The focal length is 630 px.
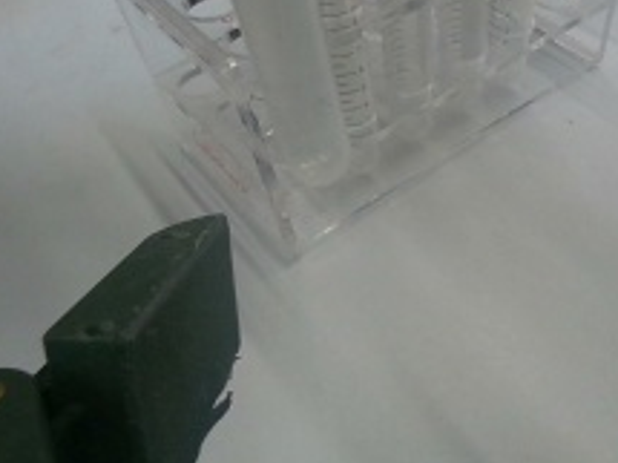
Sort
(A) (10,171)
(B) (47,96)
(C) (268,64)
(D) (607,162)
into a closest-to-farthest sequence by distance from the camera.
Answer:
(C) (268,64)
(D) (607,162)
(A) (10,171)
(B) (47,96)

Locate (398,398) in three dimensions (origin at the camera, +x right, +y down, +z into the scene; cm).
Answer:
(2.5, 4.6, 17.1)

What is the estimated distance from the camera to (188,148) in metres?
0.26

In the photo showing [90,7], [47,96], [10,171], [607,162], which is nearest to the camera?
[607,162]

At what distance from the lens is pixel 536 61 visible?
0.25 meters

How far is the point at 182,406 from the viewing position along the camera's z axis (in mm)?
85

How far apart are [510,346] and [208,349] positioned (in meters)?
0.11

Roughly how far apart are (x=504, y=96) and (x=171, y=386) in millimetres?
199

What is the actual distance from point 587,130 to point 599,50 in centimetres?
4.6

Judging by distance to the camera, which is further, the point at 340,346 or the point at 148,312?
the point at 340,346

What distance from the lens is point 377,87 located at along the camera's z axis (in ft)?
0.64

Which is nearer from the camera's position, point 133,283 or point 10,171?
point 133,283

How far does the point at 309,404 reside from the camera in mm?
175

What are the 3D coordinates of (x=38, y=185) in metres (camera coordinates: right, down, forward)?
(-0.100, -0.017, 0.255)

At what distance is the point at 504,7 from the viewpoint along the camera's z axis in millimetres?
208

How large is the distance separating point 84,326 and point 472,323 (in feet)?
0.43

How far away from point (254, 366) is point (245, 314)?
0.02 meters

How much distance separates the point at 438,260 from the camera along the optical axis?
19.9 cm

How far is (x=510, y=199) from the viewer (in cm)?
20.9

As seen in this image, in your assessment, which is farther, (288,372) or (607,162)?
(607,162)

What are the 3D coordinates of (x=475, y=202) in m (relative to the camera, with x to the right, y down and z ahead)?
(0.058, -0.010, 0.211)

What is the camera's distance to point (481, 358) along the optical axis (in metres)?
0.17

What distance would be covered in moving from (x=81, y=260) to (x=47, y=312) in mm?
21
